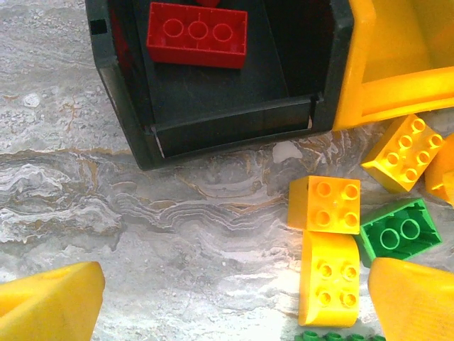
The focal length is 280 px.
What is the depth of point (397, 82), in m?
0.166
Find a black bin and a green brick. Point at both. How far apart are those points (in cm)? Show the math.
Black bin: at (179, 111), depth ≈ 19.5 cm
Green brick: at (399, 231), depth ≈ 17.9 cm
Difference in the image plane ≈ 16.7 cm
Depth difference = 19.5 − 17.9 = 1.6 cm
Total distance = √(difference in the image plane² + depth difference²) = √(16.7² + 1.6²) = 16.8 cm
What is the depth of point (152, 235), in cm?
18.5
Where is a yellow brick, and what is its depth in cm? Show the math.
Position in the image: (330, 258)
Edge pixels: (301, 278), (359, 280)
Span in the image = √((359 − 301)² + (280 − 278)²) = 58 px
True span ≈ 3.6 cm
Depth = focal length × true span / span in the image = 280 × 3.6 / 58 = 17.4 cm
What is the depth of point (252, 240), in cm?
19.1
